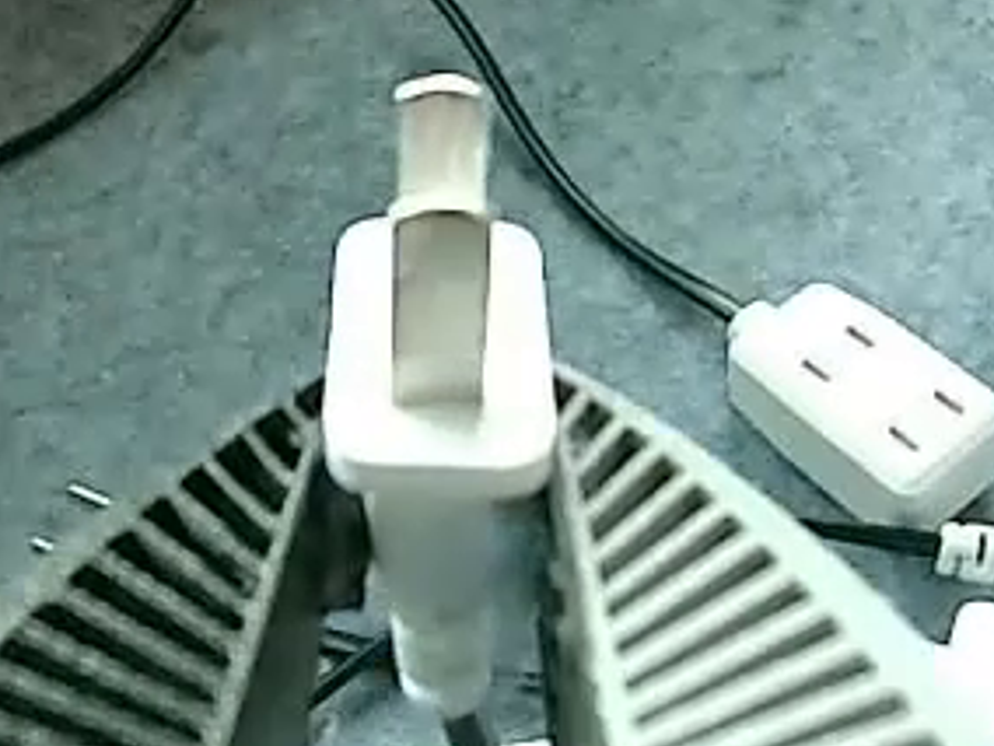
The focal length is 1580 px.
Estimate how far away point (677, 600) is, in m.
0.099
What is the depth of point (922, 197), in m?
0.349
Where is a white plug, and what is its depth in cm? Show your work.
Location: (435, 365)
Edges: (323, 395), (551, 395)
Size in pixels = 551 - 323 = 228 px
Physical size ≈ 1.7 cm
Depth = focal length · physical size / size in pixels = 1580 · 1.7 / 228 = 11.8 cm
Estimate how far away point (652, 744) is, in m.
0.089
